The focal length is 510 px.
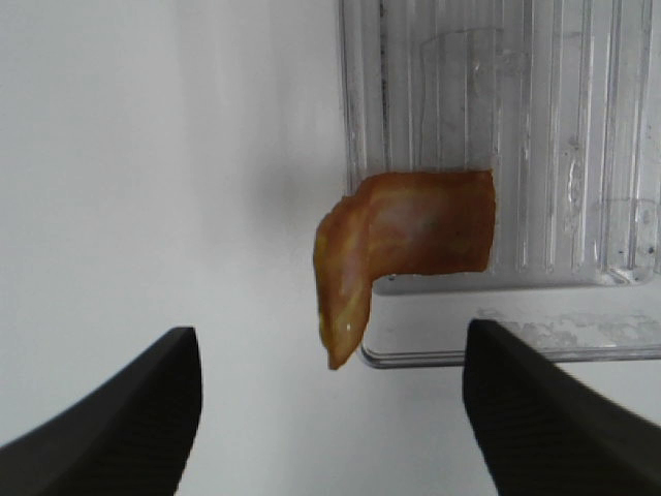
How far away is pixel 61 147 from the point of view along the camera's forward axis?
0.211 meters

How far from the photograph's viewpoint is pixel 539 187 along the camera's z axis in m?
0.208

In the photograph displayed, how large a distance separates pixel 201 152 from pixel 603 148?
16.1 cm

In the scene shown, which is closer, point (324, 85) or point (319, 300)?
point (319, 300)

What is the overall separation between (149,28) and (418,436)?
0.209 m

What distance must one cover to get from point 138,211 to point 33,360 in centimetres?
8.6

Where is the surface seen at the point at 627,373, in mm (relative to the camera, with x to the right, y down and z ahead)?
(130, 65, 225)

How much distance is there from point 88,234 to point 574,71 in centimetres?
20.8

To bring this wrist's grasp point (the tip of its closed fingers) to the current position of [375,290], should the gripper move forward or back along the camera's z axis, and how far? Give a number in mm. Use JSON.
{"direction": "forward", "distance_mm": 99}

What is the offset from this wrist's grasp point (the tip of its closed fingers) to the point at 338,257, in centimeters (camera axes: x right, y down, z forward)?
(0.3, -2.3, 1.7)

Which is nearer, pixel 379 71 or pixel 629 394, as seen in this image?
pixel 379 71

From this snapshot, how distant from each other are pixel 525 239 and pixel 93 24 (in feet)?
0.633

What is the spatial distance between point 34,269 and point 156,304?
54 mm

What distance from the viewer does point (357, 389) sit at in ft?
0.756

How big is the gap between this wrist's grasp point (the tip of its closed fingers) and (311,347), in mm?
109

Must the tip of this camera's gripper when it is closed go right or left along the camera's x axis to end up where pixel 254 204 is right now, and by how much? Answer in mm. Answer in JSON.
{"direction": "left", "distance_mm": 31}

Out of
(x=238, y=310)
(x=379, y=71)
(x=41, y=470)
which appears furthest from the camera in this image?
(x=238, y=310)

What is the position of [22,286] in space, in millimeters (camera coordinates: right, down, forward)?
(-134, 27, 224)

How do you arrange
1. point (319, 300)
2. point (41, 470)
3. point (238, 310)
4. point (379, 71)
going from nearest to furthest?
1. point (41, 470)
2. point (319, 300)
3. point (379, 71)
4. point (238, 310)

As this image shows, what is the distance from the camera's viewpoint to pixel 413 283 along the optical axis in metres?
0.219

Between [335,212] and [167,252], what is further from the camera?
[167,252]

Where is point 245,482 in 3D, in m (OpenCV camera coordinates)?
(-0.039, 0.121, 0.242)

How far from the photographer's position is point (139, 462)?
0.086 m

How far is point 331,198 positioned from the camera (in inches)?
8.36

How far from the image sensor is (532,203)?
0.686 ft

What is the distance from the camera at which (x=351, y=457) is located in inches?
9.36

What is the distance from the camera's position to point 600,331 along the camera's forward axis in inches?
7.22
